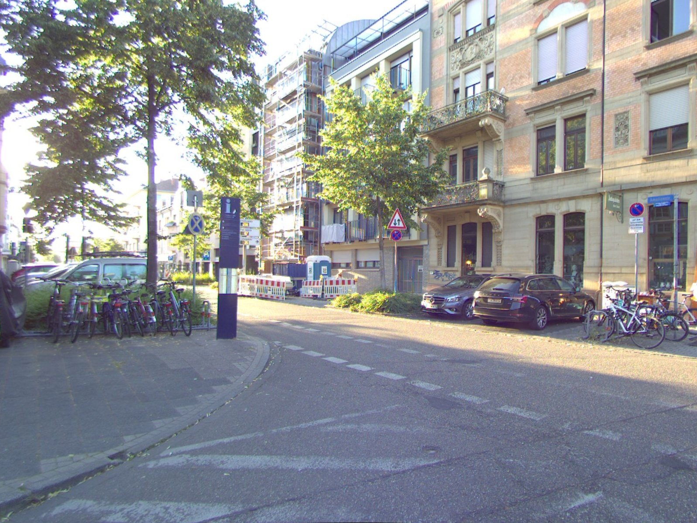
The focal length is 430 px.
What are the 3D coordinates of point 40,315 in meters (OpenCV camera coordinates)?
(-6.82, 1.16, 9.66)

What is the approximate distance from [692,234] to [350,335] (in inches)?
475

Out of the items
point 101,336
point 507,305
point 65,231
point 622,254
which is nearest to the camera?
point 101,336

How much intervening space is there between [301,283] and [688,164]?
59.9 feet

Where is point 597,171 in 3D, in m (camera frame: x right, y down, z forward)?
(9.47, -3.29, 16.11)

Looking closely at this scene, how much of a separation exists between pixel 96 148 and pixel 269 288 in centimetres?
1154

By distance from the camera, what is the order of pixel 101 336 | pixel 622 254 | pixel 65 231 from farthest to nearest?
1. pixel 65 231
2. pixel 622 254
3. pixel 101 336

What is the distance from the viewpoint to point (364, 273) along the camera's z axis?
2741 cm

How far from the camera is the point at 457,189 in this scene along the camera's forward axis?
65.8ft

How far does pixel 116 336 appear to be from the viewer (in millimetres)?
8487

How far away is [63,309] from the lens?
27.1ft

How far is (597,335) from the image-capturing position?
9756mm

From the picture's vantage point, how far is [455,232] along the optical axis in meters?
21.5

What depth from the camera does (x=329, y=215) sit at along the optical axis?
30.8 meters

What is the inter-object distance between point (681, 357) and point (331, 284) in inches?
665

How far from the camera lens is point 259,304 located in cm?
1643

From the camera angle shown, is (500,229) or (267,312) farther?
(500,229)

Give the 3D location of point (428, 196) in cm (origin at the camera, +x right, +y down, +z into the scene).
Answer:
(343, -268, 1842)

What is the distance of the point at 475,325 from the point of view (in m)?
11.9

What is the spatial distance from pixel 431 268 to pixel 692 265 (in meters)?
11.5

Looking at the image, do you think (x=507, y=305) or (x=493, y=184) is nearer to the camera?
(x=507, y=305)

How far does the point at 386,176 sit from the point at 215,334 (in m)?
10.9

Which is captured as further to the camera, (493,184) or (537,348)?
(493,184)
